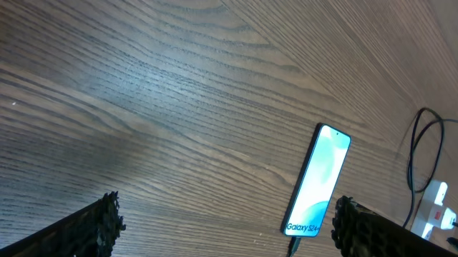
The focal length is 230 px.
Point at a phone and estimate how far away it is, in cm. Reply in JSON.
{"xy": [330, 145], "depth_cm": 31.6}
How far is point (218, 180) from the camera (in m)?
0.242
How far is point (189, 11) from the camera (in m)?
0.196
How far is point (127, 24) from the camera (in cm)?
17.5
